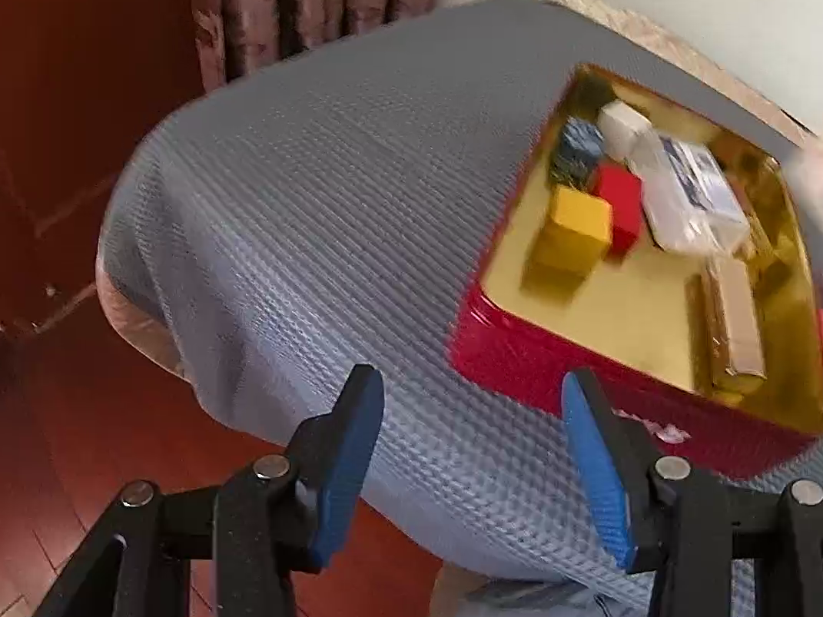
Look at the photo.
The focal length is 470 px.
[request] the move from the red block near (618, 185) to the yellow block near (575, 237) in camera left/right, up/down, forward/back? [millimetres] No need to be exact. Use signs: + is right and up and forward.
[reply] (-40, -33, -53)
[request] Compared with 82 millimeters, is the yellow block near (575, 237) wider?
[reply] No
